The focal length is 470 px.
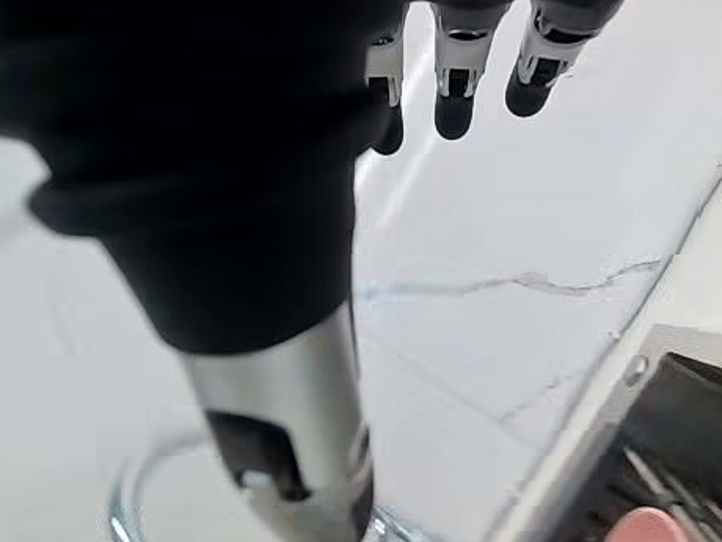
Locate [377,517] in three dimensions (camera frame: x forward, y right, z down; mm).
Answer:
(493, 17, 249)

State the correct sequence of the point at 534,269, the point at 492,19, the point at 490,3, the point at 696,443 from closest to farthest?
the point at 490,3, the point at 492,19, the point at 696,443, the point at 534,269

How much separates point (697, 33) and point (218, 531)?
819 millimetres

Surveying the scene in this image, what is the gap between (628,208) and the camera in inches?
20.42

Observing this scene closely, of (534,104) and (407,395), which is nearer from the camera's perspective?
(534,104)

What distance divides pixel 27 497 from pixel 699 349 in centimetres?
72.9

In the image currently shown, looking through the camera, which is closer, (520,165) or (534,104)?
(534,104)

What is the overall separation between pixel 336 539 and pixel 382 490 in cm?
52.5

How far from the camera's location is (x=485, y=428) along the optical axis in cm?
53.9

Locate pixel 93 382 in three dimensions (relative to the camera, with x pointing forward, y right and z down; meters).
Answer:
(0.605, -0.326, 0.136)

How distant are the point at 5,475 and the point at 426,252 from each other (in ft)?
1.897

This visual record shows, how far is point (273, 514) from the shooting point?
78mm

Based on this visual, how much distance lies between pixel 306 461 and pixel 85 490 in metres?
0.676

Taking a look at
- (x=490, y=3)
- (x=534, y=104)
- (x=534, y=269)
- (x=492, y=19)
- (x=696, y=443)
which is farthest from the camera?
(x=534, y=269)

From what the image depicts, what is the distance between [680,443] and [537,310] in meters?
0.219

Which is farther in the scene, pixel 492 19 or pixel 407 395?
pixel 407 395

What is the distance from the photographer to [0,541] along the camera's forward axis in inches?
23.86

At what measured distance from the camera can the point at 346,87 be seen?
46mm

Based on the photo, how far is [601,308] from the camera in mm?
515

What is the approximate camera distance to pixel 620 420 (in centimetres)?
36.7

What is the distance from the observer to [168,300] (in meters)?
0.050

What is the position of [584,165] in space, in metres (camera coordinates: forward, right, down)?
(0.535, 0.260, -0.122)

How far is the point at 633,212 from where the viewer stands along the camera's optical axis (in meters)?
0.517
